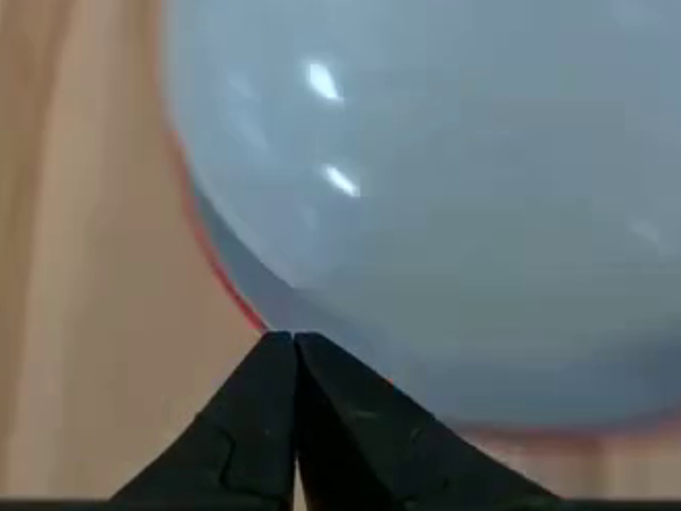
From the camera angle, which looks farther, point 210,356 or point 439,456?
point 210,356

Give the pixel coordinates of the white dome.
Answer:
(539,135)

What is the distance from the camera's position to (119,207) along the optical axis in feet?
0.763

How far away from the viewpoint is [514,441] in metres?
0.238

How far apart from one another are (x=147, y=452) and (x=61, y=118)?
124 millimetres

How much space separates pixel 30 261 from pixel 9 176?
33 millimetres

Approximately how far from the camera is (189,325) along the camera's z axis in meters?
0.230

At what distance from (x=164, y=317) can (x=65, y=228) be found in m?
0.049

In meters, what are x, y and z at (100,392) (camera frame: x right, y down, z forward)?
(-0.084, 0.048, 0.224)

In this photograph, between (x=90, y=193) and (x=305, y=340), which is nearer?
(x=305, y=340)

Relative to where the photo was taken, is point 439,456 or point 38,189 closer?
point 439,456

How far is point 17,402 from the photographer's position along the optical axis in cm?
22.0

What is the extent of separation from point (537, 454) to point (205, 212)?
5.49 inches

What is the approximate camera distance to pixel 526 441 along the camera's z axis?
0.238 meters

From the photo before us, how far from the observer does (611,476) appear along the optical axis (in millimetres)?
239

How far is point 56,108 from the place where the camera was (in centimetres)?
23.5

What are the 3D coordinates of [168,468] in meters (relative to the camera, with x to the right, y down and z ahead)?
(-0.016, 0.020, 0.061)

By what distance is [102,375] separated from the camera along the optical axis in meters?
0.225
